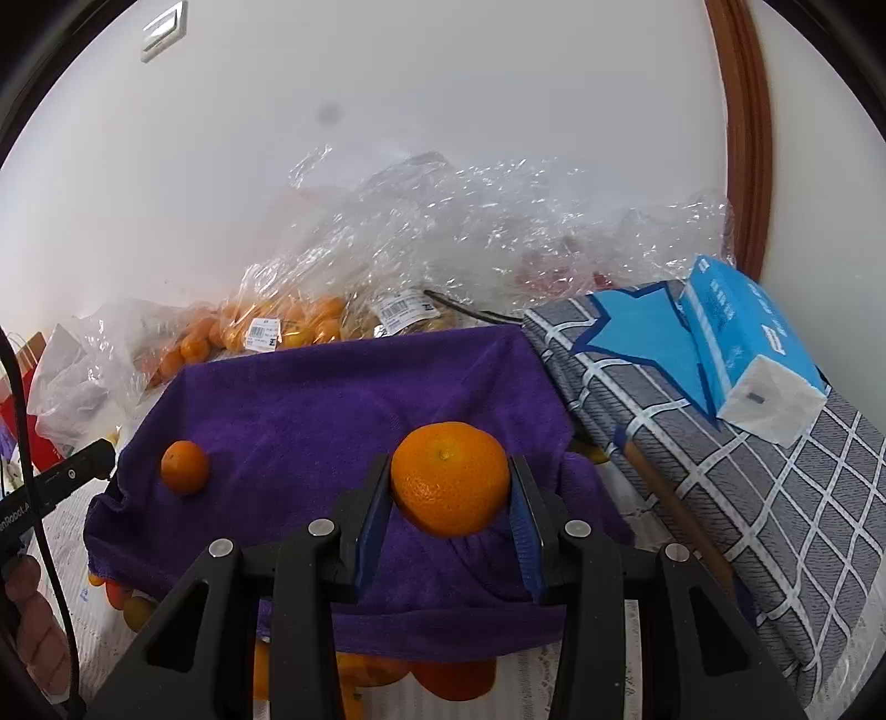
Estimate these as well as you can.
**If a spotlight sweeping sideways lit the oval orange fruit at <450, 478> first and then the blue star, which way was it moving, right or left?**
right

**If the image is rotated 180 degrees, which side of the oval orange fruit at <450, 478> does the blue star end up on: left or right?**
left

